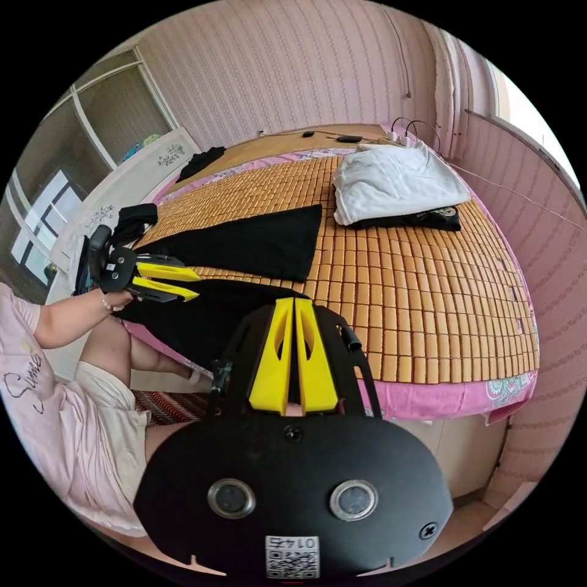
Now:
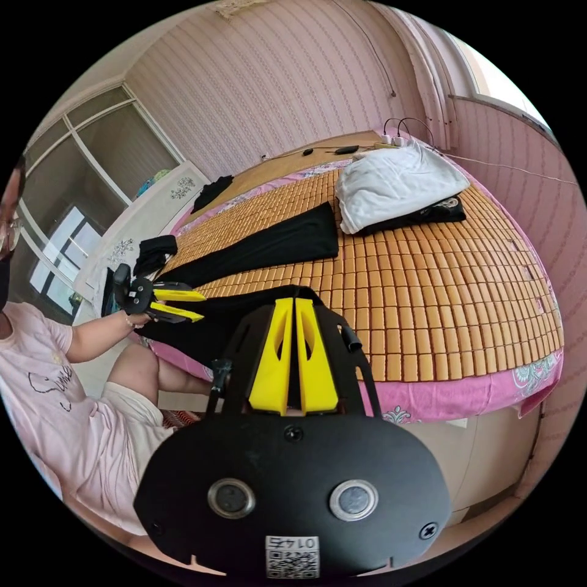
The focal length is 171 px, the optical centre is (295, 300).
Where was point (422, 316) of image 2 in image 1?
[406, 318]
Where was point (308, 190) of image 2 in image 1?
[303, 173]
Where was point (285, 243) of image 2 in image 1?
[273, 225]
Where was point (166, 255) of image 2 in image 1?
[145, 224]
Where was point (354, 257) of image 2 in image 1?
[344, 249]
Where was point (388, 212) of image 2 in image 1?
[385, 209]
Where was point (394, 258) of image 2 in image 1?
[384, 257]
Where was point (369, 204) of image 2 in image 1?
[367, 198]
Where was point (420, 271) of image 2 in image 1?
[408, 273]
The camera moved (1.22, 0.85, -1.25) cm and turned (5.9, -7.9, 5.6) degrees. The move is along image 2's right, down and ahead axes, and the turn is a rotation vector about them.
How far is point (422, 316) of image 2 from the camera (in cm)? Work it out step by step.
Match in image 1: (406, 318)
Lens distortion: too large to triangulate
Depth: about 20.8 cm
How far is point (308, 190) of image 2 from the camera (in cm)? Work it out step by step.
Match in image 1: (303, 173)
Lens distortion: too large to triangulate
Depth: about 55.8 cm
